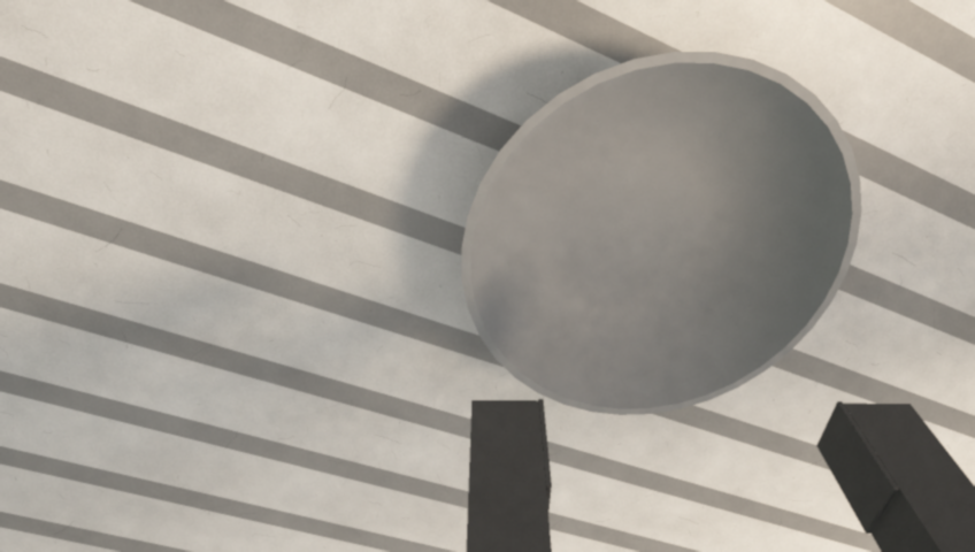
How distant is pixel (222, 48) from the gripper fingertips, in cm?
Approximately 17.6 centimetres.
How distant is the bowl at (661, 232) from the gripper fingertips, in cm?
Approximately 11.2 centimetres.
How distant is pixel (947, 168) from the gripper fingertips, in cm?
Approximately 17.9 centimetres.
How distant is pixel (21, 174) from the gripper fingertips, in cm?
Approximately 22.8 centimetres.
